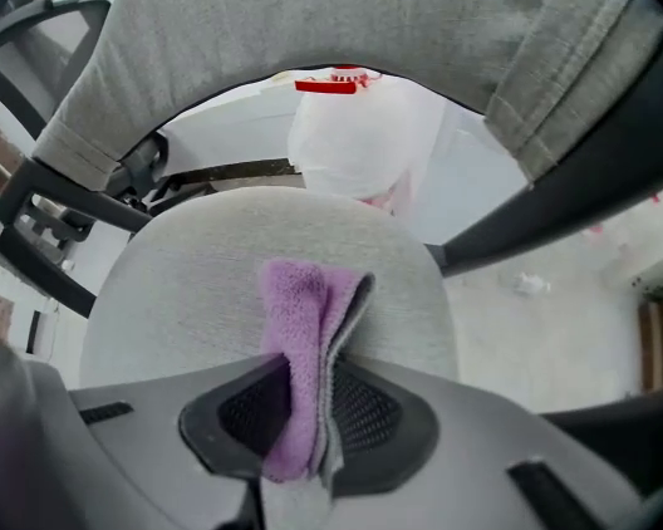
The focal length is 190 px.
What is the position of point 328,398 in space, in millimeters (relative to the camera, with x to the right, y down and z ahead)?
(0, 77, 96)

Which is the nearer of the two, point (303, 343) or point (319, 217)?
point (303, 343)

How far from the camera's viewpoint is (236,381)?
0.066 metres

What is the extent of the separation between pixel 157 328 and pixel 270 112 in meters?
0.745

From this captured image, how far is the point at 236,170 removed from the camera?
2.629 feet

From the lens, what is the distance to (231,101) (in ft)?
1.615

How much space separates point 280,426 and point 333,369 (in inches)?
1.83

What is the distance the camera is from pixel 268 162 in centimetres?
76.7

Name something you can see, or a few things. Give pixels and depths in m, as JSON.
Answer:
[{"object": "cloth", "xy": [308, 359], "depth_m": 0.095}, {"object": "seat", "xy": [195, 284], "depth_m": 0.149}]

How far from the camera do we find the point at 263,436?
2.79 inches

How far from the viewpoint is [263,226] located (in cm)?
17.4

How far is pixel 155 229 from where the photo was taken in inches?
7.49

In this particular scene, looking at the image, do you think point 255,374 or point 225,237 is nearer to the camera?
point 255,374

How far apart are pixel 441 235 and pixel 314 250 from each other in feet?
1.673

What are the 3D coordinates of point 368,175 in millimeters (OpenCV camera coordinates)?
(80, -188, 375)

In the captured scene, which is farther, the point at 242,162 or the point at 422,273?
the point at 242,162

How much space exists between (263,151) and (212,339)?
82.0cm

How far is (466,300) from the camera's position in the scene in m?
0.575
